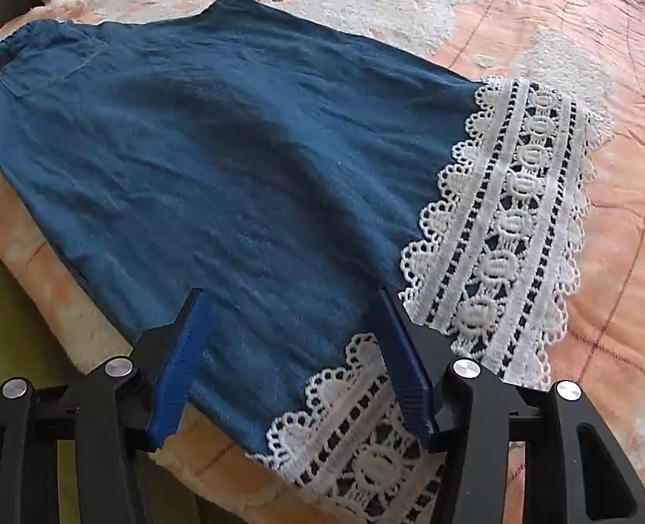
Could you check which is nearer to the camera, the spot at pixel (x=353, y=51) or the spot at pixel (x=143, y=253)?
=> The spot at pixel (x=143, y=253).
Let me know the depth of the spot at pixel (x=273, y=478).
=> About 0.113 meters.
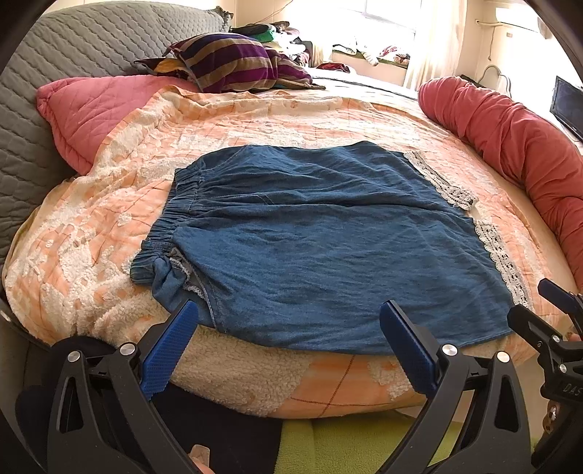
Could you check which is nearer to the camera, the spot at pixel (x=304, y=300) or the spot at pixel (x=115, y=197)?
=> The spot at pixel (x=304, y=300).
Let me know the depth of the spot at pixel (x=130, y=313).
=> About 0.160 meters.
